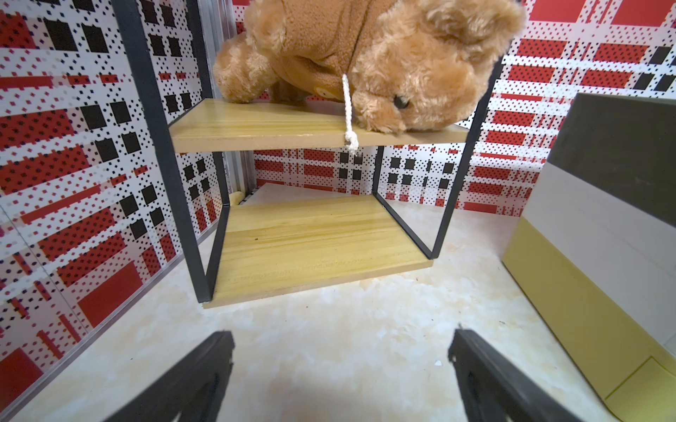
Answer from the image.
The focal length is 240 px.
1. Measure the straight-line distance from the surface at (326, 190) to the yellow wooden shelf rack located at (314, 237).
0.204m
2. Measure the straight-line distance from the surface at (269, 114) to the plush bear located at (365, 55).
0.120m
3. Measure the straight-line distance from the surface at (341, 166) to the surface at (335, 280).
0.280m
